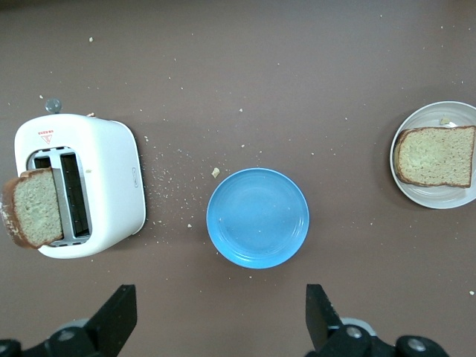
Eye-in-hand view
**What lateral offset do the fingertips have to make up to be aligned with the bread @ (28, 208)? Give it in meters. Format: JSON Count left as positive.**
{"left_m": 0.274}

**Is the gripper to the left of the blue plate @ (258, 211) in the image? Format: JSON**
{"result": true}

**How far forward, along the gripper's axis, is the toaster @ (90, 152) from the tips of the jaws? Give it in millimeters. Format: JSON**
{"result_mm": 267}

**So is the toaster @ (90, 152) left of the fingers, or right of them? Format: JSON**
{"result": "left"}

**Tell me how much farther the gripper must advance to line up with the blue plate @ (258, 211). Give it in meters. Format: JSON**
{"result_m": 0.406}

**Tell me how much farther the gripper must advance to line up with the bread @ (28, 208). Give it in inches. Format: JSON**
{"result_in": 8.6}

